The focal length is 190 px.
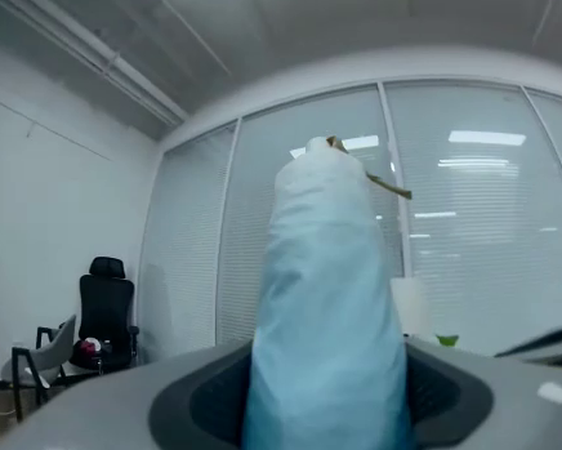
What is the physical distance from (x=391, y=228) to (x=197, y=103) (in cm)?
241.8

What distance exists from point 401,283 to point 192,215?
1.468 metres

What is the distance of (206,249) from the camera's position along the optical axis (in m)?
1.324

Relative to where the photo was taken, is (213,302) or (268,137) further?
(268,137)

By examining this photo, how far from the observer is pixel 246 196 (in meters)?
1.286

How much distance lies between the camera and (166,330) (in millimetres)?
1342

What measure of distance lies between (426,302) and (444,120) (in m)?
1.064

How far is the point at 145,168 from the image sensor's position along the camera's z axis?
6.698 ft

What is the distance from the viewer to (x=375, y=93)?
1.087m

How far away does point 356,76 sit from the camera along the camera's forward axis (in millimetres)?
1187

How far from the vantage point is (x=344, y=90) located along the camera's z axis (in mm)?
1199

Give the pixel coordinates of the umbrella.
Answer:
[329,352]

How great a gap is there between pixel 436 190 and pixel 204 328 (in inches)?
62.33

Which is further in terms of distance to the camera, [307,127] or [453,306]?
[307,127]

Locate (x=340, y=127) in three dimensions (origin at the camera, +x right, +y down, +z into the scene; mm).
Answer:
(355, -624, 1121)

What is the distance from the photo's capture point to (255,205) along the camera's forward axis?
122.8cm

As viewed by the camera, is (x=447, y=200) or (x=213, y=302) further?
(x=213, y=302)

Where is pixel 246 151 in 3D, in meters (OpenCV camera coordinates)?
(-0.260, -0.542, 1.424)
